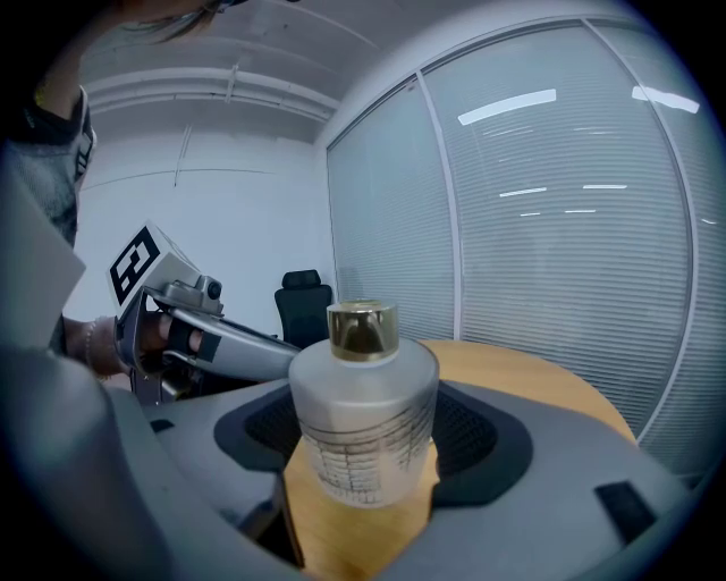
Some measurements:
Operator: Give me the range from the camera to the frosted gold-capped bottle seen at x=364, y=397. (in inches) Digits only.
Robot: 2.1
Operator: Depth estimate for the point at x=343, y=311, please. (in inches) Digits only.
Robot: 2.6
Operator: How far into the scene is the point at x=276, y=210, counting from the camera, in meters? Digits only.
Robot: 1.431
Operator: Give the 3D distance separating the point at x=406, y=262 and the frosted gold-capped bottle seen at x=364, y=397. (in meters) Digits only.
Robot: 1.006
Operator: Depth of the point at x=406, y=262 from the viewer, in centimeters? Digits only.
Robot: 100.3
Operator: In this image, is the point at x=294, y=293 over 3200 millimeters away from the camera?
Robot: no
